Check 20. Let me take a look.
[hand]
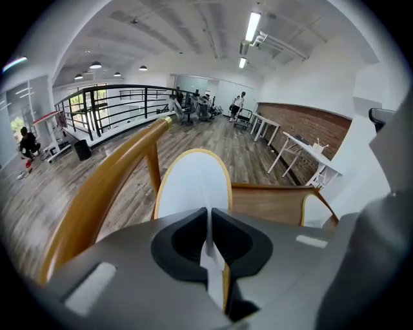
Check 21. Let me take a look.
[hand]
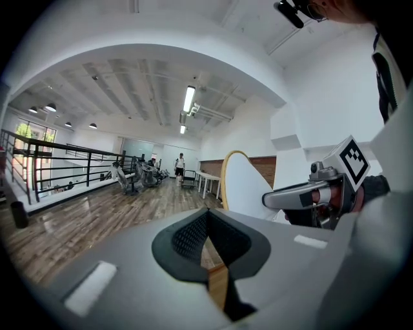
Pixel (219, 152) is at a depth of 3.56 m.
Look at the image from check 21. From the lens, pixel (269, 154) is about 1.54 m away.
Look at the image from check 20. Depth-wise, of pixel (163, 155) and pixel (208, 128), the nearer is pixel (163, 155).
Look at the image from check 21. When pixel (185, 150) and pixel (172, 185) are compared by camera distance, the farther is pixel (185, 150).
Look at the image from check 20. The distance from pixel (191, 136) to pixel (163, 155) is 0.93 m.
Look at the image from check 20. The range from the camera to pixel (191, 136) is 2.13 m.
